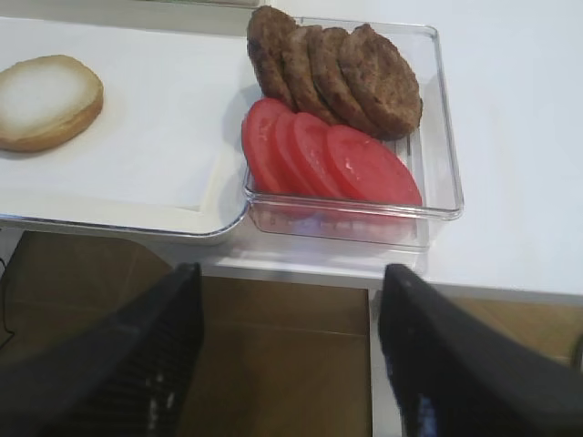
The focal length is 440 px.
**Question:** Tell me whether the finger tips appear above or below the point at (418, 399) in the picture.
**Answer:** above

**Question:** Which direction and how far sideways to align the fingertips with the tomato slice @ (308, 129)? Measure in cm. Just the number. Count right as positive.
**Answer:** 1.1

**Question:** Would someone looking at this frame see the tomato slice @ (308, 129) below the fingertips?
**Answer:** no

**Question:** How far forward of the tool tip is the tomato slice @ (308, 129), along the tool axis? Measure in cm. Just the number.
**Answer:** 18.9

